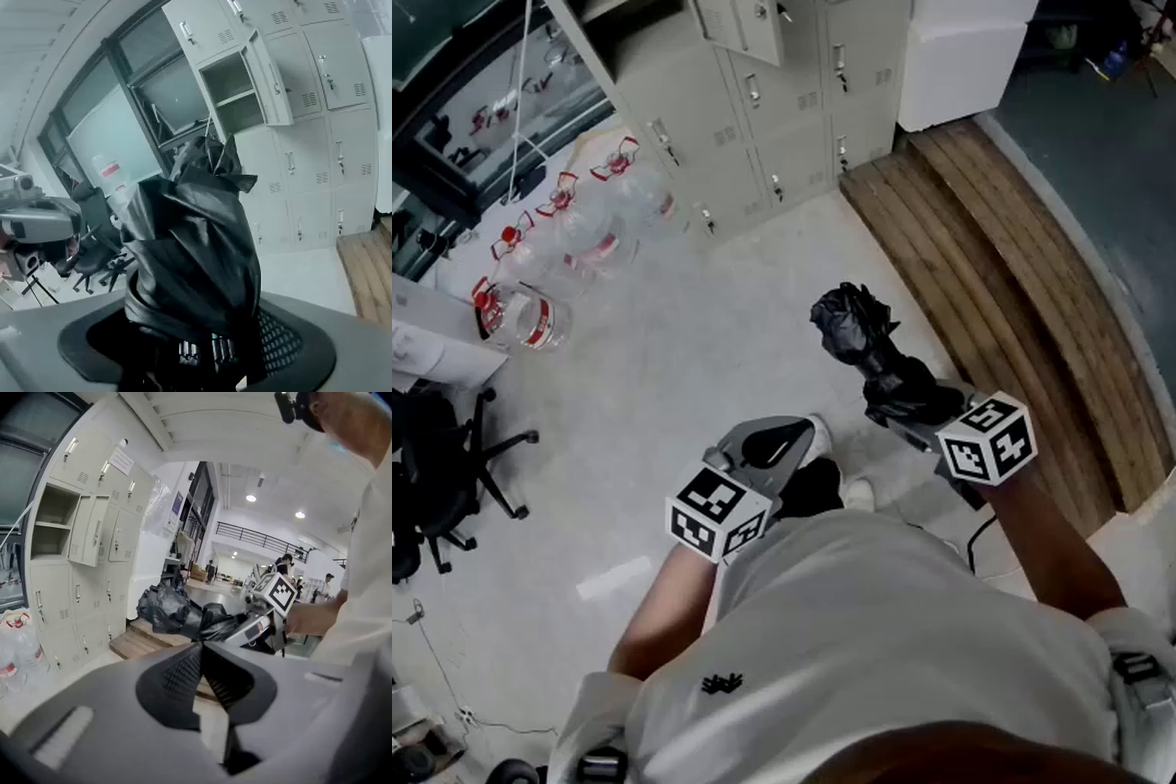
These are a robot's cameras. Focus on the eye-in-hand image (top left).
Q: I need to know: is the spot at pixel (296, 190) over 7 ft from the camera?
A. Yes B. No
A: B
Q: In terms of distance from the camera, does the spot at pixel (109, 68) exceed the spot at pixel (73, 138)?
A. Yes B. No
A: B
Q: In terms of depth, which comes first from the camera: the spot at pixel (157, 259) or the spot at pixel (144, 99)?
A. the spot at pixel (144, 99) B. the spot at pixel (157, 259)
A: B
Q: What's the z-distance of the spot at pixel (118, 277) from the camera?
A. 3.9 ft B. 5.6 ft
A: B
